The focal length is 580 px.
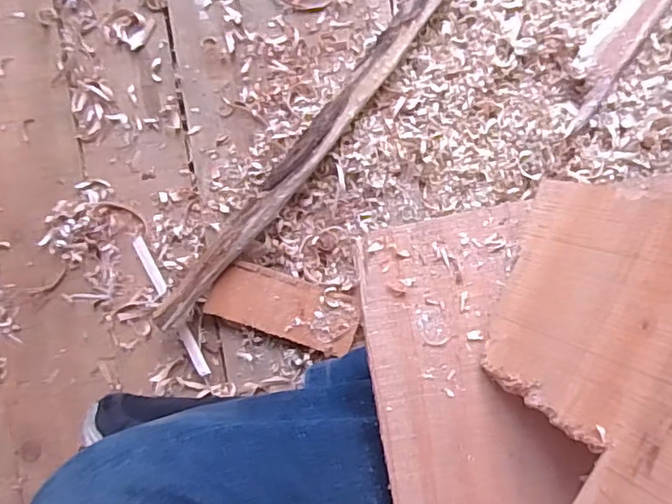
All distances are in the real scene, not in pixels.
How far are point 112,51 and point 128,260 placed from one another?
6.48 inches

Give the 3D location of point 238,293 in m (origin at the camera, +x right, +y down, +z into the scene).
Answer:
(-0.075, 0.032, 0.462)

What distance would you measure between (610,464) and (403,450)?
0.101m

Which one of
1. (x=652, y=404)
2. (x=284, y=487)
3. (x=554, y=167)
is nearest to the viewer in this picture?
(x=652, y=404)

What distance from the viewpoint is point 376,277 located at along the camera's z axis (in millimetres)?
303

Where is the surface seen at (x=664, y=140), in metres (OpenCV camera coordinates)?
(0.264, -0.090, 0.451)

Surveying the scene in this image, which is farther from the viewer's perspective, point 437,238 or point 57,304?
point 57,304

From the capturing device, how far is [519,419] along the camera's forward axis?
0.944ft

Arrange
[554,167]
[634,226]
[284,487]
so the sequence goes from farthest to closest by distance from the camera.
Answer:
[554,167] > [284,487] > [634,226]

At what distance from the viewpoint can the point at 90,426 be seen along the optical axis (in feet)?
1.278

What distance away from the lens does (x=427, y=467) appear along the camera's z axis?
0.285 m

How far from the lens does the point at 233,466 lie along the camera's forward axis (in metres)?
0.284

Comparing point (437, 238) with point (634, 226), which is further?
point (437, 238)

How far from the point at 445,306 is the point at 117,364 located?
295 millimetres

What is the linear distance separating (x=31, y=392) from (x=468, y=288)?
36.5 centimetres

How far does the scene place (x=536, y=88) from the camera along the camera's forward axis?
1.527 ft

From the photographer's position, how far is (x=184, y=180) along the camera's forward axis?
474 mm

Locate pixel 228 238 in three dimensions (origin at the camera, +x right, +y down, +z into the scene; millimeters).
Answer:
(-79, -10, 444)

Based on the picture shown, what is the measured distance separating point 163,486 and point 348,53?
345mm

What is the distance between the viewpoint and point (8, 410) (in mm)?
467

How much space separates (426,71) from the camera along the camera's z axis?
1.527ft

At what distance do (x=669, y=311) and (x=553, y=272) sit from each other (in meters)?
0.057

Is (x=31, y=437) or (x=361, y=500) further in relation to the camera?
(x=31, y=437)
